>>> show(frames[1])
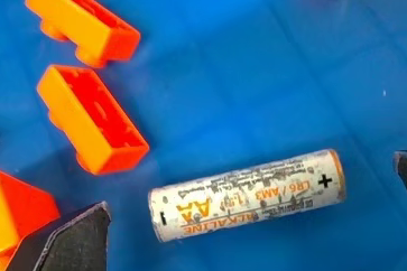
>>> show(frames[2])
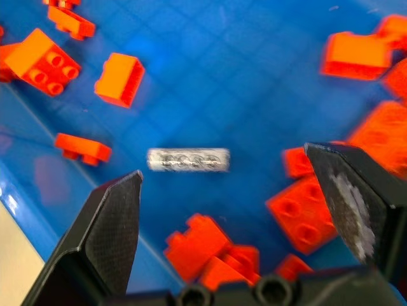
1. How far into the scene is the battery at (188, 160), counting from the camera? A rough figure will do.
0.14 m
